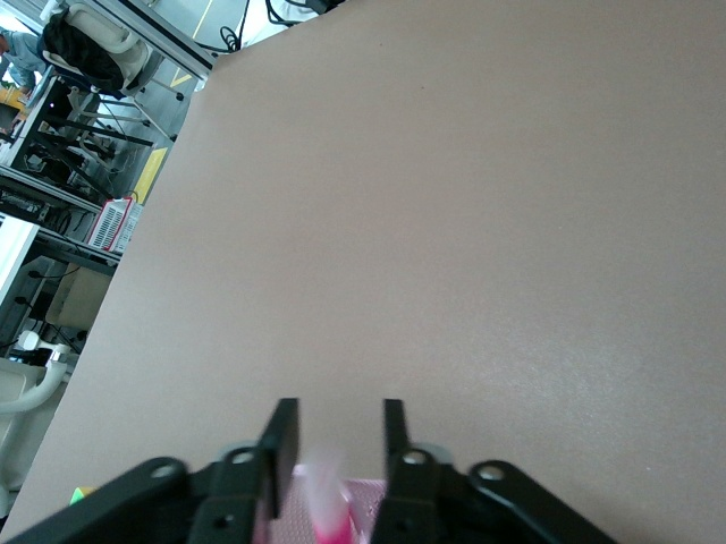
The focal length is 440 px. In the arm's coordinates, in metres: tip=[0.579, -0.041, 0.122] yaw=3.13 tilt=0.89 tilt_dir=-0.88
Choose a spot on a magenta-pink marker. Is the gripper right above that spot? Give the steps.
Magenta-pink marker: pixel (334, 517)
Where the gripper would land: (484, 472)
Gap right in the image ≈ -0.081 m
Gap up in the image ≈ -0.020 m
Image right, in the arm's axes = (cos(yaw), sin(yaw)) = (cos(3.13), sin(3.13)) = (-1.000, 0.012)
Image up, in the arm's axes = (-sin(yaw), cos(yaw)) = (-0.012, -1.000)
Move = gap right × image right + gap up × image up = -0.081 × (-1.000, 0.012) + (-0.020) × (-0.012, -1.000) = (0.081, 0.019) m
Target = tip + move = (0.579, -0.041) + (0.081, 0.019) = (0.660, -0.022) m
Length of the move = √(0.081² + 0.019²) = 0.083 m
Lined up (within 0.02 m)? 0.083 ≥ 0.02, so no
